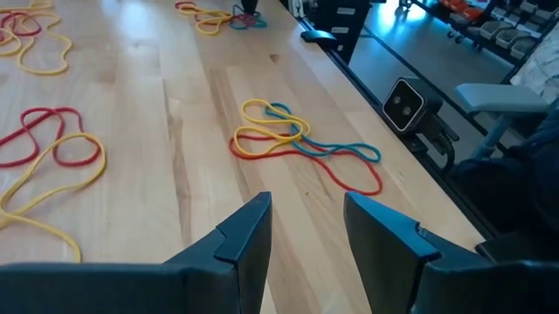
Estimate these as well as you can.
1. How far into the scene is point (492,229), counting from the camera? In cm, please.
23.8 cm.
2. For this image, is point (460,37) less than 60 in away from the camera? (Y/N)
N
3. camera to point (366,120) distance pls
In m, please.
Somewhere near 0.320 m.
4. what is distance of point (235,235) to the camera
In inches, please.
Roughly 2.8 in from the viewpoint.
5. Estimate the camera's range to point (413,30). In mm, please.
I'd say 3070 mm.
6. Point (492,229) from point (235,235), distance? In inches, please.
That's roughly 10.1 in.
